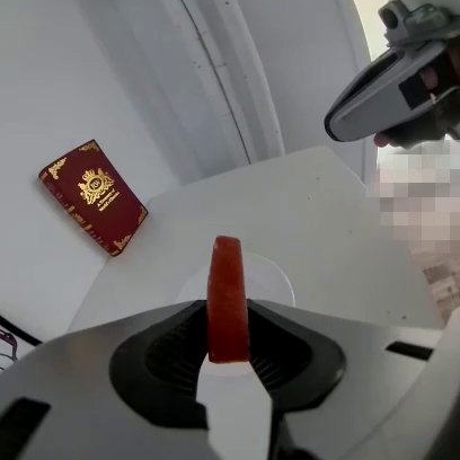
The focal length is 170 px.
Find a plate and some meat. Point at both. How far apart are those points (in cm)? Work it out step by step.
Plate: at (275, 281), depth ≈ 19.0 cm
Meat: at (226, 295), depth ≈ 8.6 cm
Gap in the image plane ≈ 7.4 cm
Depth gap = 19.0 − 8.6 = 10.4 cm
Straight-line distance = √(gap in the image plane² + depth gap²) = √(7.4² + 10.4²) = 12.8 cm
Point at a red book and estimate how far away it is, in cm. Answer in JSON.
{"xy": [93, 196], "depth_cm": 36.5}
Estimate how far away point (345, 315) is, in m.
0.13
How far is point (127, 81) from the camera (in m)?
0.58
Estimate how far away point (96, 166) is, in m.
0.38
